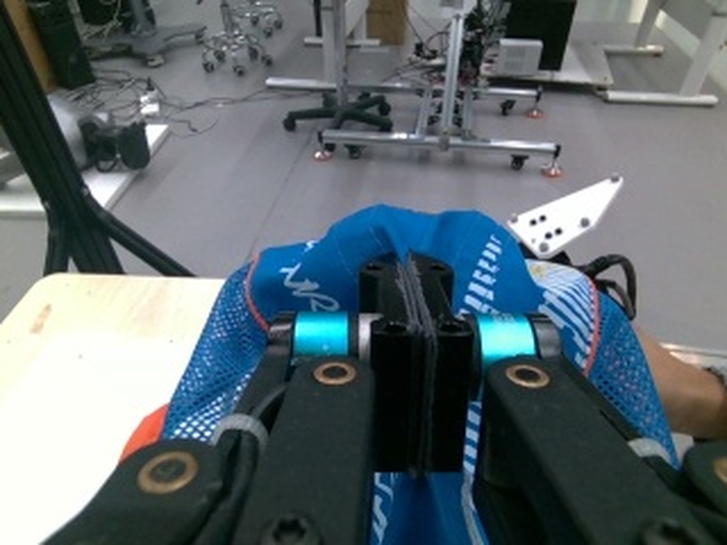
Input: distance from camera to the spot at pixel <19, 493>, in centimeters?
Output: 36.7 cm
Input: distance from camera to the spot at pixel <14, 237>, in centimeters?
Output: 167.2 cm
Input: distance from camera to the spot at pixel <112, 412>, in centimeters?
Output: 42.0 cm
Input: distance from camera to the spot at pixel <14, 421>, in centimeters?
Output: 41.4 cm
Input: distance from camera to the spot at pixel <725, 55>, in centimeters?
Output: 293.5 cm
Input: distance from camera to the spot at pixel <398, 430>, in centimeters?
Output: 8.8 cm
